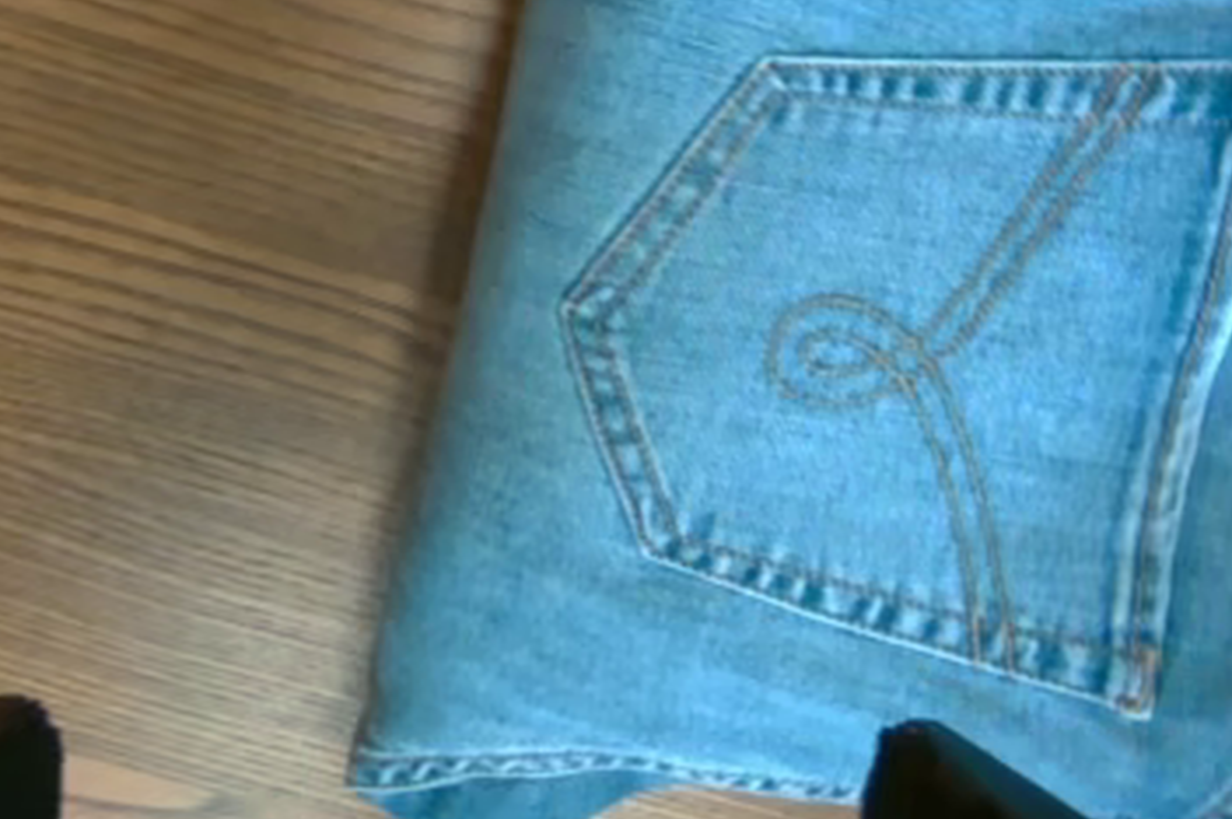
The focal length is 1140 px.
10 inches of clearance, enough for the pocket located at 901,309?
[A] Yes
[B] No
[A] Yes
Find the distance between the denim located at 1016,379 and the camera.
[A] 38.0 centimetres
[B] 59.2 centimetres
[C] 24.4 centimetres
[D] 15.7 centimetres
[C] 24.4 centimetres
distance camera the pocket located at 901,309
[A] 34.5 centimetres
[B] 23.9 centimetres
[B] 23.9 centimetres
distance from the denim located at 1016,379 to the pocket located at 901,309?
3.1 centimetres
